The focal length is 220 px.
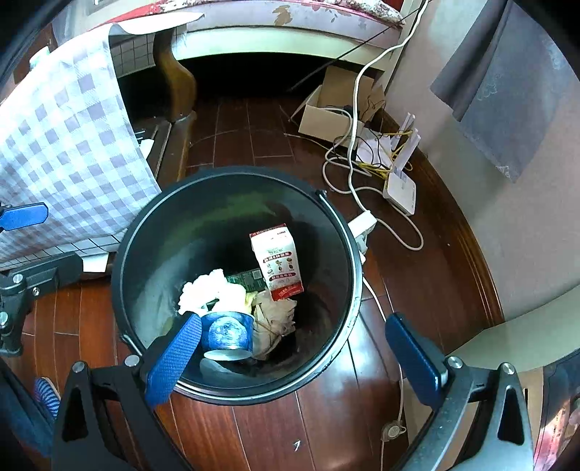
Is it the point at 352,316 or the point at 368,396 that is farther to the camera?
the point at 368,396

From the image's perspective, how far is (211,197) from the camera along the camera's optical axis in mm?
256

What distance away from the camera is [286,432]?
1.001 ft

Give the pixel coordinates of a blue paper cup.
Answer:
(227, 333)

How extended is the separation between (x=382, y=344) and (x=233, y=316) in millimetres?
313

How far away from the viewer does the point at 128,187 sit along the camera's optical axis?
181 mm

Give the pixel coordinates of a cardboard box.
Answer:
(326, 109)

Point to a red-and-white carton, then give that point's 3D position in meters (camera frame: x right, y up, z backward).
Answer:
[277, 261], at (-0.018, -0.014, -0.288)

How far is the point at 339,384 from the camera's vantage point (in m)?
0.36

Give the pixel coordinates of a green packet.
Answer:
(246, 279)

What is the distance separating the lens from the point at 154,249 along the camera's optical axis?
0.23m

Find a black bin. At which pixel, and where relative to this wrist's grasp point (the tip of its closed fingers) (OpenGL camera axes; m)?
(347, 231), offset (0.054, 0.054, -0.087)

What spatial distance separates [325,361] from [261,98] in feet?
3.21

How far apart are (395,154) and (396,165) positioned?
0.334ft

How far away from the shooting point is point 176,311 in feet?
0.93

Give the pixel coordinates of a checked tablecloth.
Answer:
[62,152]

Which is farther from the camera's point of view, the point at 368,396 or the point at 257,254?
the point at 368,396

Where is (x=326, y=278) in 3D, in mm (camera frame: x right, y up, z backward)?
(41, -33, -259)

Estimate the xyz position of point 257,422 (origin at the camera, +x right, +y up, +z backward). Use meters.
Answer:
(-0.062, -0.310, -0.309)

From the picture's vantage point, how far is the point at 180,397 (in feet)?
1.01

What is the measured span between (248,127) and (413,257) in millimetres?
655

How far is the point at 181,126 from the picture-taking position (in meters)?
0.52

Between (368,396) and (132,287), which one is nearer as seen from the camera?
(132,287)
